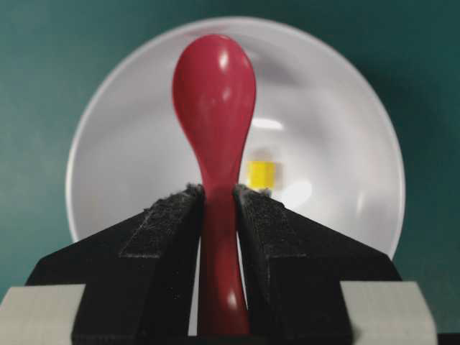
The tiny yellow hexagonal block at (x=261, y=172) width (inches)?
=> Approximately 0.6 inches.
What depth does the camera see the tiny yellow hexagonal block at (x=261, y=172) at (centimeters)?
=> Approximately 25.3 centimeters.
